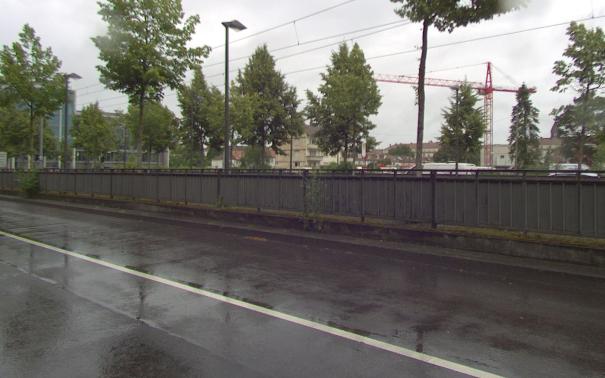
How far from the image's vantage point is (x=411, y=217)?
782 centimetres

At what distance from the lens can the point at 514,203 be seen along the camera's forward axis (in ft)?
22.0

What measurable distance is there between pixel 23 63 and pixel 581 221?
2277cm

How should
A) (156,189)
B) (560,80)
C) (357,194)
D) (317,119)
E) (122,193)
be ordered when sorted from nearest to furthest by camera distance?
(357,194) → (156,189) → (122,193) → (560,80) → (317,119)

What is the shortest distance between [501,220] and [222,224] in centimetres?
580

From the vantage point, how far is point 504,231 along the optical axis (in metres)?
7.04

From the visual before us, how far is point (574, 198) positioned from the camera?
245 inches

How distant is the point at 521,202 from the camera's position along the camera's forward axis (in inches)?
264

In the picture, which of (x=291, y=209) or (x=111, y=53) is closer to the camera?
(x=291, y=209)

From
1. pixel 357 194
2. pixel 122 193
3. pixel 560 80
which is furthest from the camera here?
pixel 560 80

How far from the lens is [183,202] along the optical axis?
12.7 metres

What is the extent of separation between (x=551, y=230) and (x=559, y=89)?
13.1m

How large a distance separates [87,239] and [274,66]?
31788mm

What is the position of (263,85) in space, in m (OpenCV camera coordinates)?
(-3.69, -9.50, 44.32)

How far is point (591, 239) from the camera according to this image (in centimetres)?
619

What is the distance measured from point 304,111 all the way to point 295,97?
1.64 meters

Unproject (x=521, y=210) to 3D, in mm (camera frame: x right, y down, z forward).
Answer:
(3117, 294, 6692)

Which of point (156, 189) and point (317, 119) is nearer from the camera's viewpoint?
point (156, 189)

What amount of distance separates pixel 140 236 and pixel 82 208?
2.85 metres

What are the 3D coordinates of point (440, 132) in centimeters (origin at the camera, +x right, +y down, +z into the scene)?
(976, -387, 3312)

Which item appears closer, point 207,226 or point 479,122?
point 207,226

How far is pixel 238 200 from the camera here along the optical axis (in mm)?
10929

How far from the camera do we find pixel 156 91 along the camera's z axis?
14.6 metres
